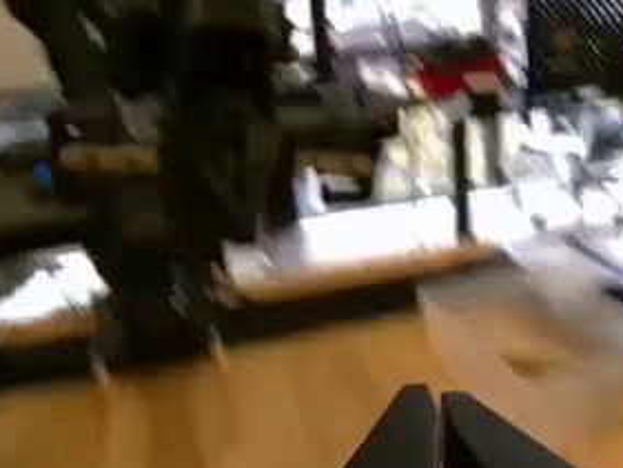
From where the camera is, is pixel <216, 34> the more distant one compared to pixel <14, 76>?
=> No.
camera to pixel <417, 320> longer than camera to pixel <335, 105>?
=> No.
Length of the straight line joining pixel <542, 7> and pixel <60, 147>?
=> From pixel <542, 7> to pixel <60, 147> it is 80.8 in.
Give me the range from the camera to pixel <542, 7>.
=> In camera coordinates, pixel <542, 7> has a depth of 85.0 in.
